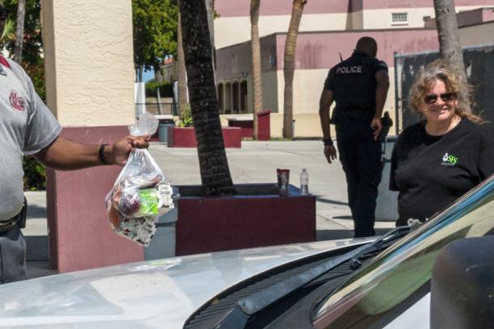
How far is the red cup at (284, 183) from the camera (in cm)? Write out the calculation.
Opposite edges: (283, 168), (283, 195)
Physical size: about 23.2 cm
Size in pixels = 195 - 168 = 27 px
Focal length: about 990 px
Distance from the camera = focal length * physical size / size in pixels = 990 * 23.2 / 27 = 850.7 cm
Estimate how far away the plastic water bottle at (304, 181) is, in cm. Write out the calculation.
Opposite edges: (304, 168), (304, 195)
Physical size: about 23.4 cm
Size in pixels = 195 - 168 = 27 px
Distance from the camera = focal length * physical size / size in pixels = 990 * 23.4 / 27 = 858.0 cm
